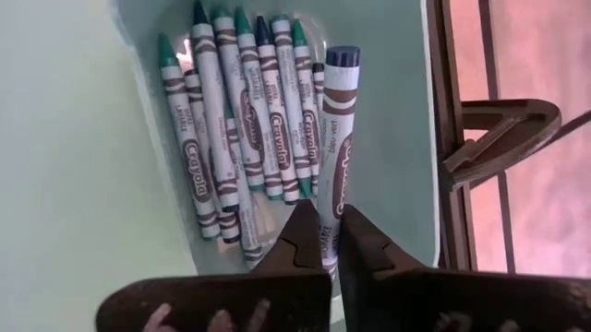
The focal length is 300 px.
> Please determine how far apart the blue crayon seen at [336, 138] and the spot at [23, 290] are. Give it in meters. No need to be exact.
About 0.12m.
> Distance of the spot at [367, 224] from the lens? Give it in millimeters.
About 87mm.
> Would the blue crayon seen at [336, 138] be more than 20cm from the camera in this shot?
No.
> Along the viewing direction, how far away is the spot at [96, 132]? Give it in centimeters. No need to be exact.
About 11cm.
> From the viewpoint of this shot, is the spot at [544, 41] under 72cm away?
No.
